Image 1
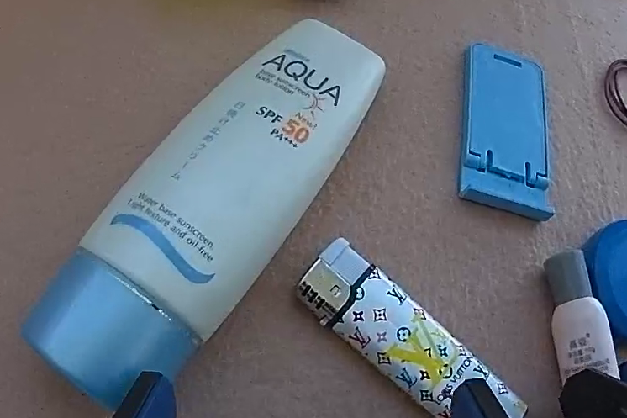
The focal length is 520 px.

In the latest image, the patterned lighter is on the right.
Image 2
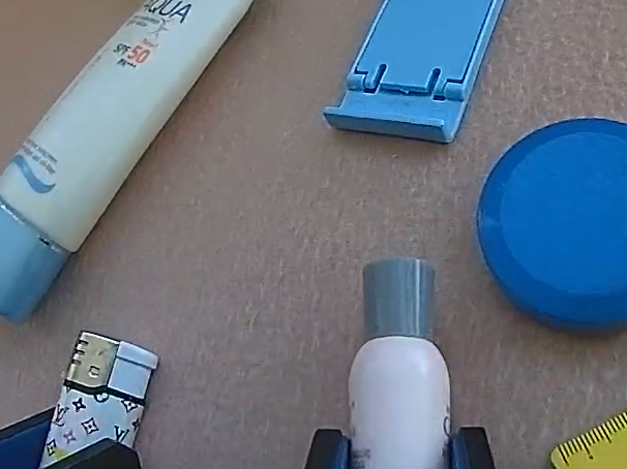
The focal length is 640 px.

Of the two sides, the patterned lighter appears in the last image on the left.
